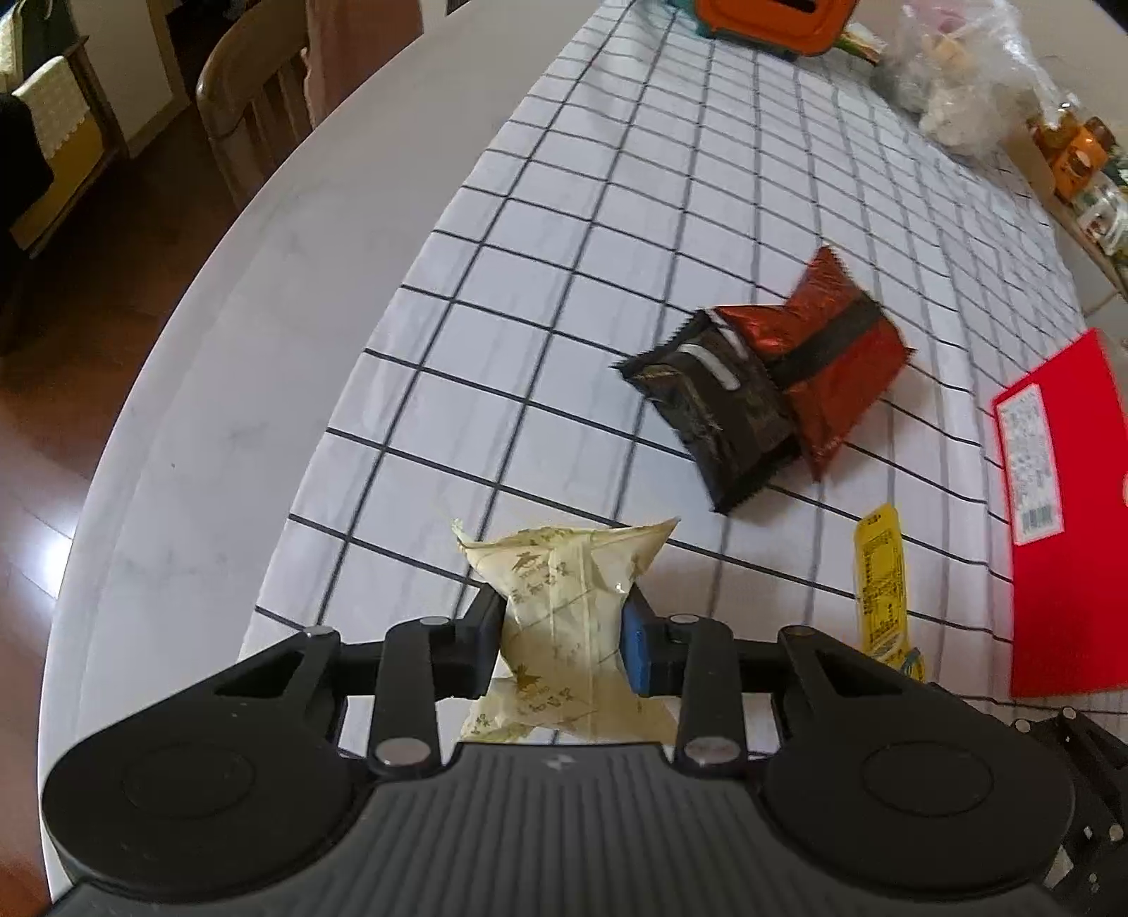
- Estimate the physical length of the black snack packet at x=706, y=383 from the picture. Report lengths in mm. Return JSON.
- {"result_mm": 70}
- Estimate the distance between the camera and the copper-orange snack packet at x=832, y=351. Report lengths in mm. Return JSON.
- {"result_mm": 203}
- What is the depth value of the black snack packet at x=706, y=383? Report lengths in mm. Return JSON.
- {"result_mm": 191}
